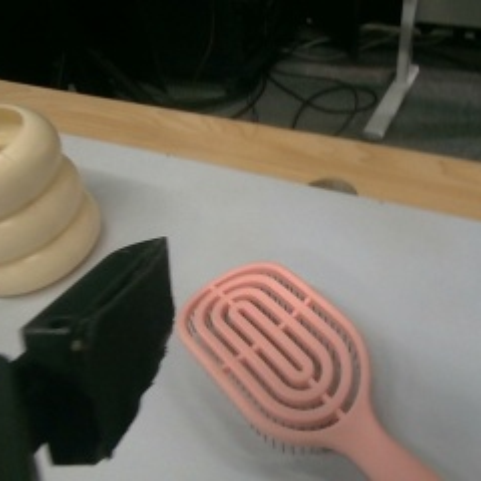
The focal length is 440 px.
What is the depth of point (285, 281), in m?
0.255
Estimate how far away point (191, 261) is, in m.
0.313
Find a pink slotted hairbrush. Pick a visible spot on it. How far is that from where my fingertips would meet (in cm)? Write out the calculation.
Where the fingertips would meet: pixel (334, 265), depth ≈ 11.2 cm
Pink slotted hairbrush: pixel (273, 341), depth ≈ 23.3 cm
Forward = object depth - fingertip depth = 23.3 - 11.2 = 12.1 cm
Right of the fingertips ≈ -2.3 cm
Down from the fingertips ≈ 4.8 cm
Distance = sqrt(forward^2 + right^2 + down^2) = sqrt(12.1^2 + (-2.3)^2 + 4.8^2) = 13.2 cm
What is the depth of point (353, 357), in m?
0.223
